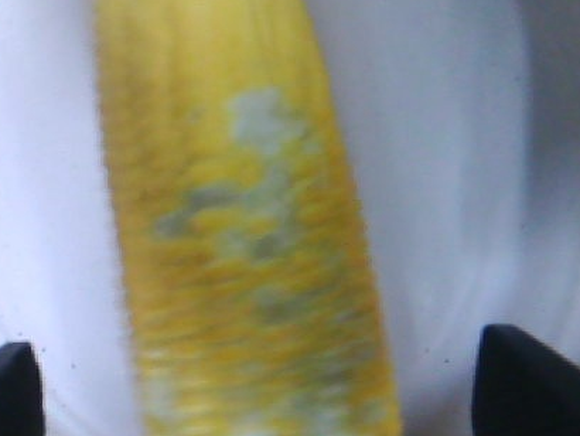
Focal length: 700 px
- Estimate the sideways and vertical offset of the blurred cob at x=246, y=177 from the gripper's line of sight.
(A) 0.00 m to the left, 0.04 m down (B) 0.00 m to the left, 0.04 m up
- B
